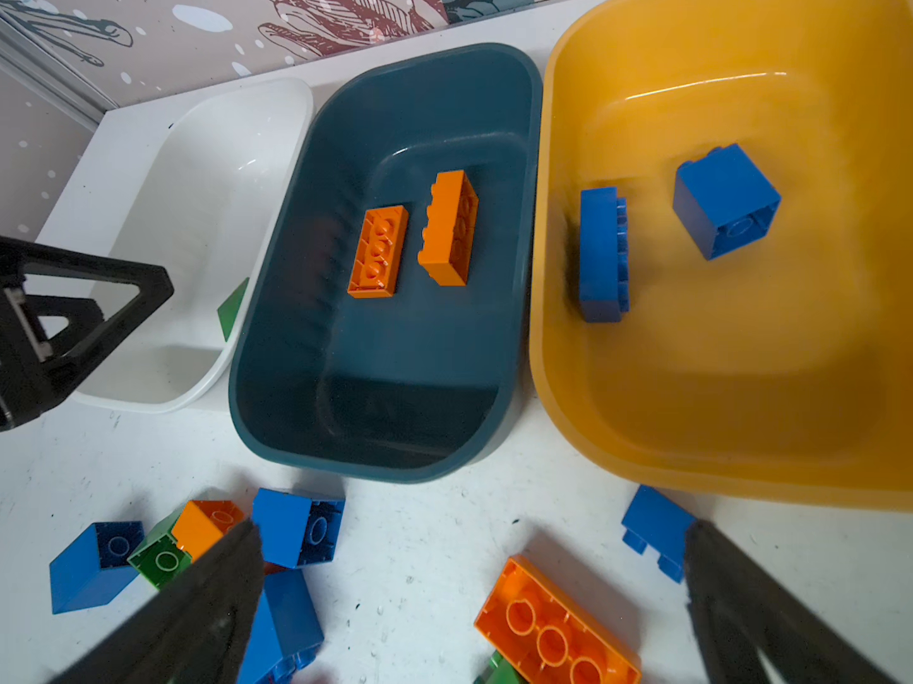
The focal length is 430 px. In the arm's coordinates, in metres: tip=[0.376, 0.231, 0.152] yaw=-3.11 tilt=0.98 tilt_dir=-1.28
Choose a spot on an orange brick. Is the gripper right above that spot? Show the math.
Orange brick: pixel (444, 256)
Spot straight below the gripper: (571, 531)
Gap right in the image ≈ -0.054 m
Gap up in the image ≈ 0.139 m
Image right, in the arm's axes = (cos(yaw), sin(yaw)) = (cos(-3.11), sin(-3.11)) = (-1.000, -0.032)
Image up, in the arm's axes = (-sin(yaw), cos(yaw)) = (0.032, -1.000)
Move = gap right · image right + gap up · image up = -0.054 · (-1.000, -0.032) + 0.139 · (0.032, -1.000) = (0.058, -0.137) m
Target = tip + move = (0.376, 0.231) + (0.058, -0.137) = (0.434, 0.094) m
Length of the move = √(0.058² + (-0.137)²) = 0.149 m
Lined up (within 0.02 m)? 0.149 ≥ 0.02, so no
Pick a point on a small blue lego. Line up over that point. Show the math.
Small blue lego: pixel (603, 209)
Spot straight below the gripper: (571, 531)
Gap right in the image ≈ 0.041 m
Gap up in the image ≈ 0.147 m
Image right, in the arm's axes = (cos(yaw), sin(yaw)) = (cos(-3.11), sin(-3.11)) = (-1.000, -0.032)
Image up, in the arm's axes = (-sin(yaw), cos(yaw)) = (0.032, -1.000)
Move = gap right · image right + gap up · image up = 0.041 · (-1.000, -0.032) + 0.147 · (0.032, -1.000) = (-0.036, -0.148) m
Target = tip + move = (0.376, 0.231) + (-0.036, -0.148) = (0.340, 0.083) m
Length of the move = √((-0.036)² + (-0.148)²) = 0.152 m
Lined up before the move (within 0.02 m)? 0.152 ≥ 0.02, so no
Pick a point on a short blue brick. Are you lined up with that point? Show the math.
Short blue brick: pixel (90, 569)
Spot straight below the gripper: (571, 531)
Gap right in the image ≈ -0.292 m
Gap up in the image ≈ -0.018 m
Image right, in the arm's axes = (cos(yaw), sin(yaw)) = (cos(-3.11), sin(-3.11)) = (-1.000, -0.032)
Image up, in the arm's axes = (-sin(yaw), cos(yaw)) = (0.032, -1.000)
Move = gap right · image right + gap up · image up = -0.292 · (-1.000, -0.032) + (-0.018) · (0.032, -1.000) = (0.291, 0.027) m
Target = tip + move = (0.376, 0.231) + (0.291, 0.027) = (0.667, 0.258) m
Length of the move = √(0.291² + 0.027²) = 0.292 m
Lined up (within 0.02 m)? 0.292 ≥ 0.02, so no
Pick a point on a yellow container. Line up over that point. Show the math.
Yellow container: pixel (848, 364)
Spot straight below the gripper: (571, 531)
Gap right in the image ≈ 0.134 m
Gap up in the image ≈ 0.064 m
Image right, in the arm's axes = (cos(yaw), sin(yaw)) = (cos(-3.11), sin(-3.11)) = (-1.000, -0.032)
Image up, in the arm's axes = (-sin(yaw), cos(yaw)) = (0.032, -1.000)
Move = gap right · image right + gap up · image up = 0.134 · (-1.000, -0.032) + 0.064 · (0.032, -1.000) = (-0.132, -0.068) m
Target = tip + move = (0.376, 0.231) + (-0.132, -0.068) = (0.244, 0.163) m
Length of the move = √((-0.132)² + (-0.068)²) = 0.148 m
Lined up before the move (within 0.02 m)? 0.148 ≥ 0.02, so no
